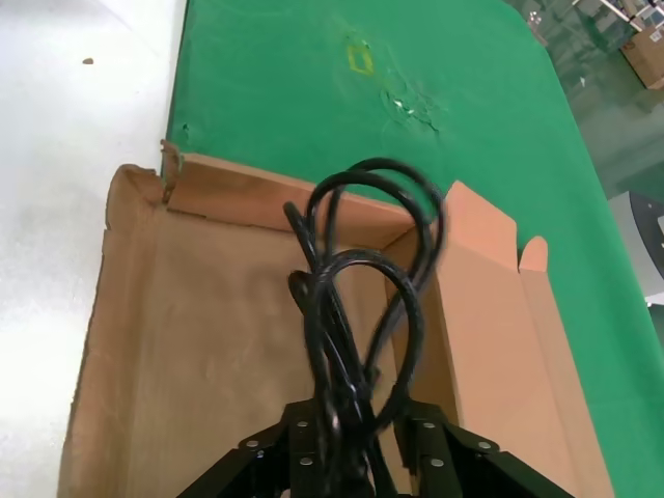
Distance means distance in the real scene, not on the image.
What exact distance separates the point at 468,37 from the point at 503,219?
334 millimetres

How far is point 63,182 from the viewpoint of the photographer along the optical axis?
0.798 ft

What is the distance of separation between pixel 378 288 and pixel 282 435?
0.701ft

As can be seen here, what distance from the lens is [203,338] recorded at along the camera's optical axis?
0.788ft

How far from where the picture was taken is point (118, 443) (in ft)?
0.62

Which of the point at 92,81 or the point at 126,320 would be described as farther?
the point at 92,81

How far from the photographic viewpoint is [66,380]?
0.675 ft

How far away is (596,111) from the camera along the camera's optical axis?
305.4 cm

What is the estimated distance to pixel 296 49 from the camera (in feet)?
1.26

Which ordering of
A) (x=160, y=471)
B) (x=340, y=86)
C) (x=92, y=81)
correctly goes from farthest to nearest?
(x=340, y=86)
(x=92, y=81)
(x=160, y=471)

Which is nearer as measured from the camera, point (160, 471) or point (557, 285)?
point (160, 471)

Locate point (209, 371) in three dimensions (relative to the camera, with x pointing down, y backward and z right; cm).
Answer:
(7.0, -23.5, -7.3)

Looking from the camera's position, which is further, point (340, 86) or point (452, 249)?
point (340, 86)

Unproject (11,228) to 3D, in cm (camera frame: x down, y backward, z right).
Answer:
(-1.2, -22.1, -17.7)

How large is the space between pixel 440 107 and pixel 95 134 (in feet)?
1.19

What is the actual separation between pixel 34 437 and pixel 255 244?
0.16 m

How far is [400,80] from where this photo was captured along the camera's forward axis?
45.4 centimetres

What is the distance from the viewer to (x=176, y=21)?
13.27 inches

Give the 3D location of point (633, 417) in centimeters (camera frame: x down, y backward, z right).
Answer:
(17.5, -42.2, 31.4)

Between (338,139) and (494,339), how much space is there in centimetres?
21.7

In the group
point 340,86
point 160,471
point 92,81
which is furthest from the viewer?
point 340,86

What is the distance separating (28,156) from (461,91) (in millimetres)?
461

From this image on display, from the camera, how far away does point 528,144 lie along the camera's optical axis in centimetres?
54.9
